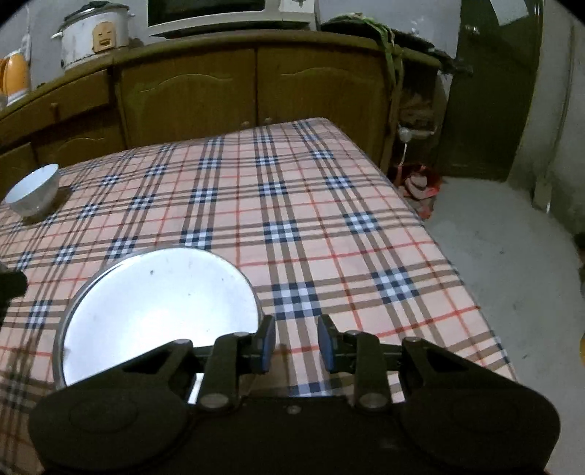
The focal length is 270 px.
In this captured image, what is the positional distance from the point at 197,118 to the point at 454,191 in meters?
1.39

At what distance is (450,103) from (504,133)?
0.60 meters

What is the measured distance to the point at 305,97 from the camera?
617 millimetres

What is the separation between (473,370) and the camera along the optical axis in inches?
2.38

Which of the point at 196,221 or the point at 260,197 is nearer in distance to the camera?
the point at 196,221

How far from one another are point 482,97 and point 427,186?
2.708 ft

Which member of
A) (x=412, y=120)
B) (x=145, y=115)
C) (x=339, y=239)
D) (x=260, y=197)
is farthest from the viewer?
(x=412, y=120)

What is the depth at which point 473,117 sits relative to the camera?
3.901 ft

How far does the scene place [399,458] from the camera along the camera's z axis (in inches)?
1.47

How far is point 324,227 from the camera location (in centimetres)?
32.0

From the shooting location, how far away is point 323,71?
0.57 metres

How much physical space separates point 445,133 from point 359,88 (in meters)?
0.97

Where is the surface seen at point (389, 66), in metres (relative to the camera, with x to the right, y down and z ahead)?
(0.239, -0.474, 0.527)

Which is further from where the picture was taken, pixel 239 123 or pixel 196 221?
pixel 239 123

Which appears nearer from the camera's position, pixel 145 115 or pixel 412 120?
pixel 145 115

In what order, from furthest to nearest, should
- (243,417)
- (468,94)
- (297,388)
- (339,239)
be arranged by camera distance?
1. (468,94)
2. (339,239)
3. (297,388)
4. (243,417)

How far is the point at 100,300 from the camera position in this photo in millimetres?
159

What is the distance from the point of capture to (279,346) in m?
0.21

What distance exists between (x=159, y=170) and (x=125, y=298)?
1.091 feet

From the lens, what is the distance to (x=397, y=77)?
0.61 metres

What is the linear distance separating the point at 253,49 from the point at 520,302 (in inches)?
48.67

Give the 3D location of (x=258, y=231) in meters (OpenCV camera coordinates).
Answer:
(-0.040, -0.030, 0.314)

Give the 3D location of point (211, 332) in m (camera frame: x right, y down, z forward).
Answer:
(-0.055, 0.050, 0.172)
